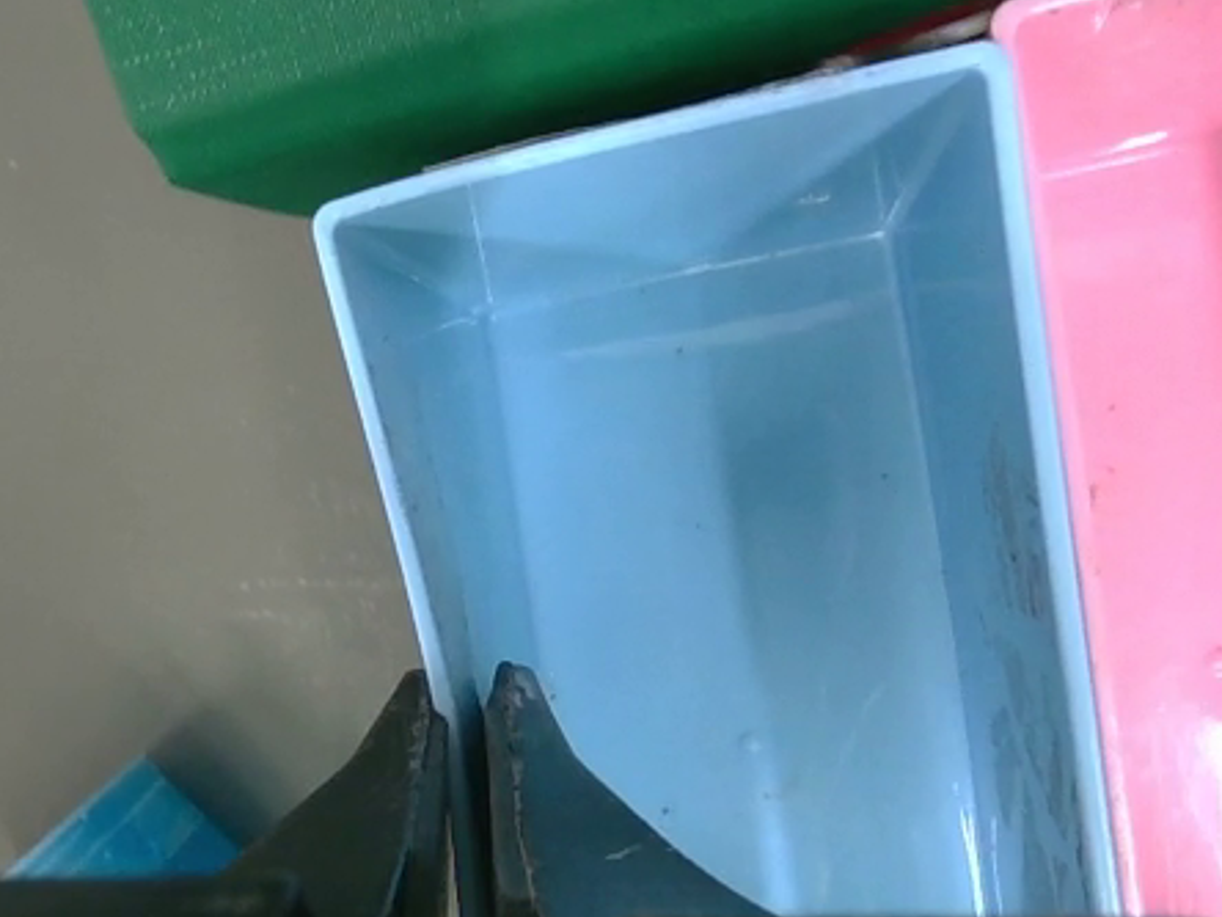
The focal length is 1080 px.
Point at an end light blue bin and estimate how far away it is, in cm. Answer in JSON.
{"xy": [705, 378], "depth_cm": 17.2}
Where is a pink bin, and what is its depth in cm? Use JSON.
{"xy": [1176, 75], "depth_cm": 14.2}
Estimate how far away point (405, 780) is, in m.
0.100
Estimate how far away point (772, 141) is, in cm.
11.9
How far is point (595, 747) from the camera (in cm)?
18.5
